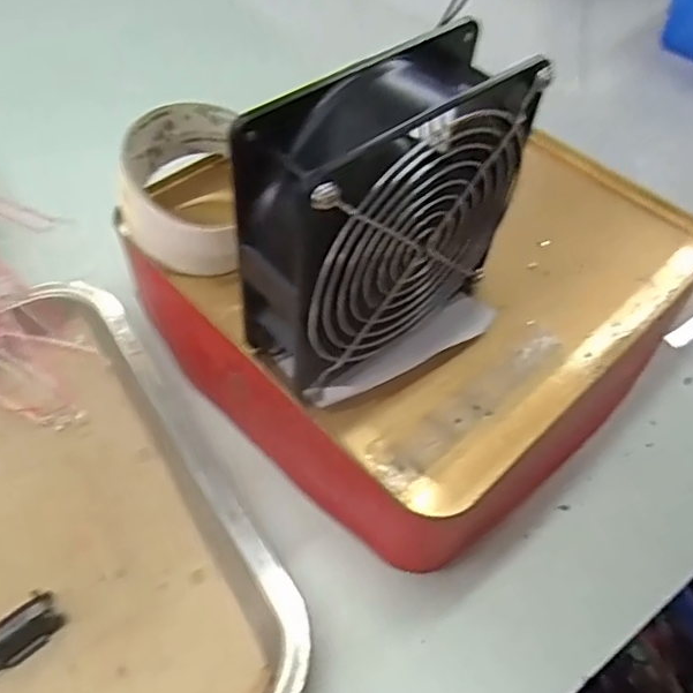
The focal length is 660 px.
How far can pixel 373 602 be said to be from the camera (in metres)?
0.293

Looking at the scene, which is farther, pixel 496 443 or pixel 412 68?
pixel 496 443

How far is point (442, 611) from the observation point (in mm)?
294

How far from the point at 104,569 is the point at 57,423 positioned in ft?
0.266

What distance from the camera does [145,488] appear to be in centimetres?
32.2

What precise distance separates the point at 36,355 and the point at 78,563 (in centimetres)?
11.5

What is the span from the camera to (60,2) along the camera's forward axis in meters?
0.613

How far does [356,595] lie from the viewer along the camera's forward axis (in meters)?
0.294

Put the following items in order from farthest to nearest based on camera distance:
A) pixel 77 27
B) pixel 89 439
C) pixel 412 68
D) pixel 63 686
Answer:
pixel 77 27 → pixel 89 439 → pixel 63 686 → pixel 412 68

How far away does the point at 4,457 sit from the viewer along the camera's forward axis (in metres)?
0.324

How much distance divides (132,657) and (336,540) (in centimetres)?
9.8

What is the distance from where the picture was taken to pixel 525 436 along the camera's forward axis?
0.277 m

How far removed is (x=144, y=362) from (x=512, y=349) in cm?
18.6

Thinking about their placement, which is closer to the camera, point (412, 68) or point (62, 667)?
point (412, 68)

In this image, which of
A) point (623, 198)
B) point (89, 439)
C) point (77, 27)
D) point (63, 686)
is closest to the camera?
point (63, 686)

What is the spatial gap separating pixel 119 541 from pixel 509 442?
7.17 inches

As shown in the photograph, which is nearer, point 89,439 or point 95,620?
point 95,620

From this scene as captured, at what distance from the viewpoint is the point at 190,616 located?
288 millimetres

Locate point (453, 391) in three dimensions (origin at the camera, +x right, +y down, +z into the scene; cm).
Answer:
(4.7, 2.0, 29.3)

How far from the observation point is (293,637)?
269mm

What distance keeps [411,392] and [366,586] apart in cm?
8.9

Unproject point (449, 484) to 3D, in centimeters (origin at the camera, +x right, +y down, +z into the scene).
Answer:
(4.1, 5.5, 26.4)

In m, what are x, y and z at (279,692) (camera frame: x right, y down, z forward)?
(-0.026, 0.133, 0.256)
